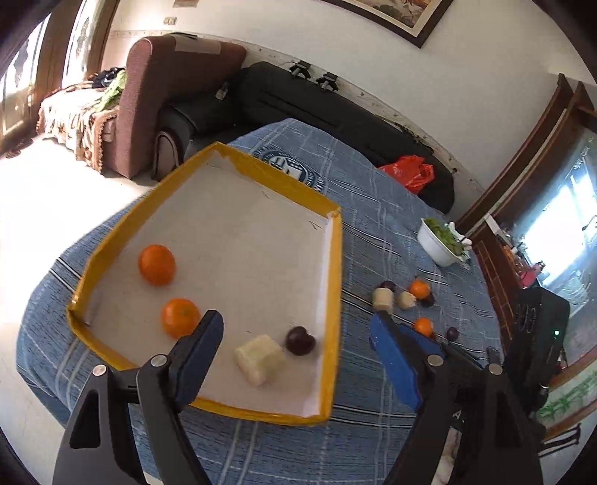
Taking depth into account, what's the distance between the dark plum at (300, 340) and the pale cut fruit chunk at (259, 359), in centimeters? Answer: Approximately 5.5 centimeters.
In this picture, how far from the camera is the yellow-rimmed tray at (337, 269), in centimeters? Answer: Approximately 27.7 centimeters.
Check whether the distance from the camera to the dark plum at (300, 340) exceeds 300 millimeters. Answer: Nope.
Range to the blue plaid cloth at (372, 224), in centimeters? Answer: Approximately 46.3 centimeters.
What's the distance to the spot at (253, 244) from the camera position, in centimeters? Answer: Approximately 28.4 centimeters.
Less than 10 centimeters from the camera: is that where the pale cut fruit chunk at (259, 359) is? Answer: Nope.
